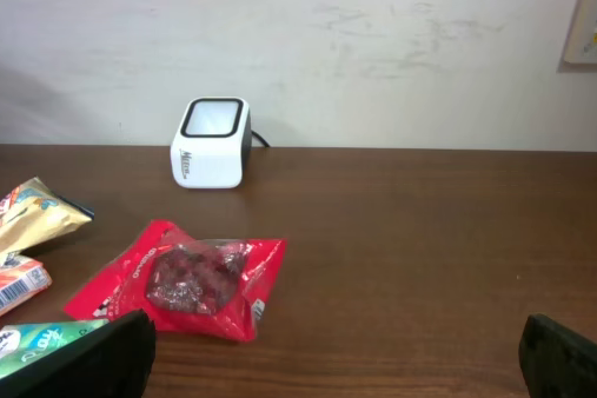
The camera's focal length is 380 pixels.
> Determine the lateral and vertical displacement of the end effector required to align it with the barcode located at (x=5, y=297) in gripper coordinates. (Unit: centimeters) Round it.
27cm to the left, 13cm down
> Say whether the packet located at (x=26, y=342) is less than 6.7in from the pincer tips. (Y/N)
N
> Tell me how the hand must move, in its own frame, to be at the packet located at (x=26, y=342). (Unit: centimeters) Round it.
21cm to the left, 13cm down, 12cm forward
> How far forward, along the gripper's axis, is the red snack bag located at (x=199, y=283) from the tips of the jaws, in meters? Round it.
~0.16m
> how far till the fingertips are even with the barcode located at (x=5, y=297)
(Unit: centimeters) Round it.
~17cm
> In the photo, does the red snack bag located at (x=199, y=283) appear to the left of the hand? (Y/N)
Y
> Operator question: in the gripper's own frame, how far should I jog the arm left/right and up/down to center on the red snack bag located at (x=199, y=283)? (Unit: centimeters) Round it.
10cm to the left, 11cm down
